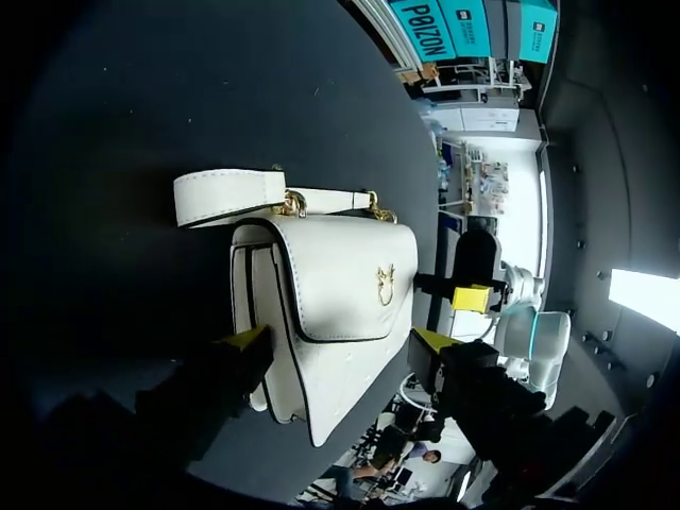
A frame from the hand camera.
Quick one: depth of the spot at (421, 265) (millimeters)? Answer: 512 mm
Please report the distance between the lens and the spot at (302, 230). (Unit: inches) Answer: 4.1 in
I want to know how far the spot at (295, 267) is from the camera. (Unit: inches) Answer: 3.7 in
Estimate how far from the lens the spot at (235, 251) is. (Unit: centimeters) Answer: 10.4 cm
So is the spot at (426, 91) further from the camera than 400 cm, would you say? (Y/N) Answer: N
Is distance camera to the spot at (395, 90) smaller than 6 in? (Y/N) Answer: N
